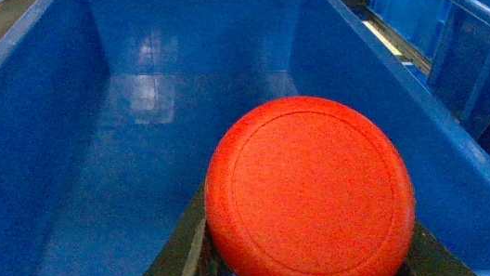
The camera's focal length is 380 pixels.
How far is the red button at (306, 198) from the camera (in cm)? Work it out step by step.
Physical size: about 3.7 cm
Opposite edges: (204, 198), (414, 198)
Size in the image = 414 - 204 = 210 px
Depth = focal length * physical size / size in the image = 380 * 3.7 / 210 = 6.7 cm
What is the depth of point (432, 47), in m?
0.749
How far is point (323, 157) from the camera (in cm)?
6.7
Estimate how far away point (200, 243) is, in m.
0.065
